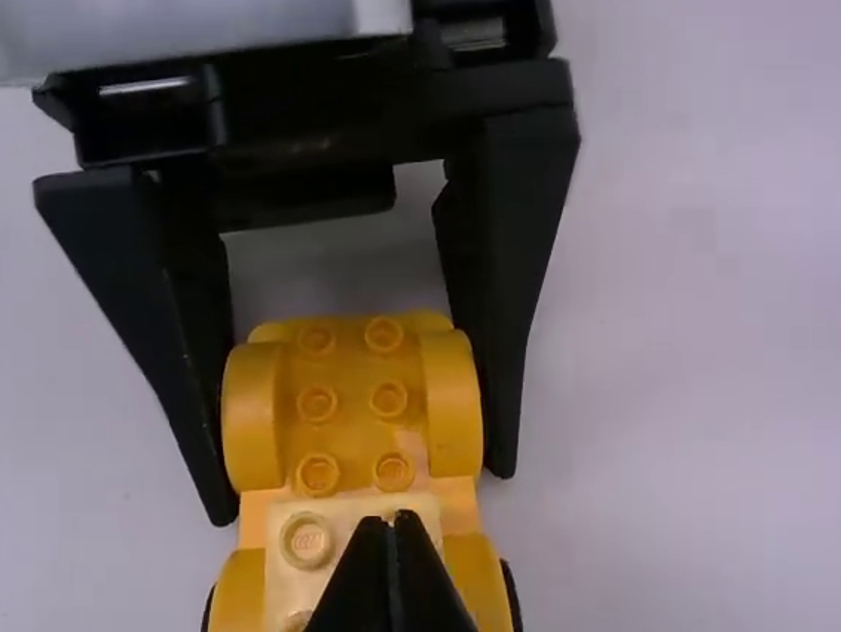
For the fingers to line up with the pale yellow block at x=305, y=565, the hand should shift 1.5cm to the left.
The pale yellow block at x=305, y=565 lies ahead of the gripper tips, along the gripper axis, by 0.6cm.
